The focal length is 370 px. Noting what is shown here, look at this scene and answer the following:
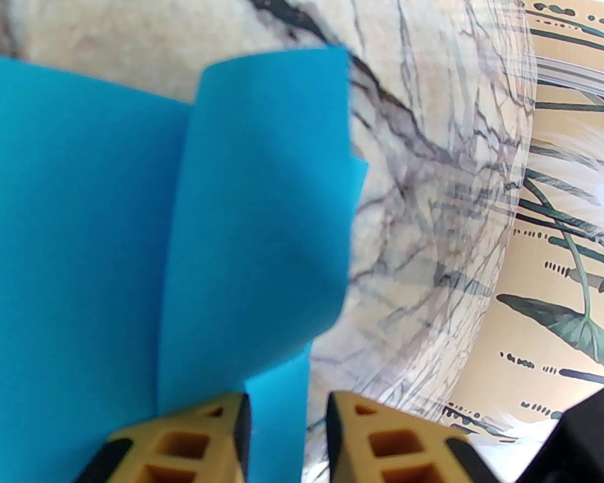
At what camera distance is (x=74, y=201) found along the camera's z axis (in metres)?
0.046

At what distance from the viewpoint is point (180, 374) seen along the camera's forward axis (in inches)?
2.75

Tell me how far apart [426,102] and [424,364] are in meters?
0.218

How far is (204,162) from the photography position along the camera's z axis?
60 mm

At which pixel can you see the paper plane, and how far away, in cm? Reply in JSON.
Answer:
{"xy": [77, 227], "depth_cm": 4.7}

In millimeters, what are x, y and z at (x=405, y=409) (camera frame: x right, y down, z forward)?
(92, 149, 292)

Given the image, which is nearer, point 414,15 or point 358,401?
point 358,401

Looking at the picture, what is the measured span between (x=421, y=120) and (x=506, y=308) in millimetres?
614

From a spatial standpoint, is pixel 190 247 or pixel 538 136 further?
pixel 538 136

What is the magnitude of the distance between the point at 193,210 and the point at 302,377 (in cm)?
6.6

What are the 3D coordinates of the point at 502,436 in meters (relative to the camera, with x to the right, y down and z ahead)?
(0.426, 0.417, 0.601)

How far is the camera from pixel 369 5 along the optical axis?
0.281 feet

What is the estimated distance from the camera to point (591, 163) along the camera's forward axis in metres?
0.487

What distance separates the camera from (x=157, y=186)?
5.6 cm

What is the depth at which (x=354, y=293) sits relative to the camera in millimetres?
128

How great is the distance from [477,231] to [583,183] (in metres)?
0.433

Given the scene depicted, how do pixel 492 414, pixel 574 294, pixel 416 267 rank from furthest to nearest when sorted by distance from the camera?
pixel 492 414 → pixel 574 294 → pixel 416 267

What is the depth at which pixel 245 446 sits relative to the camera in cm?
8.5
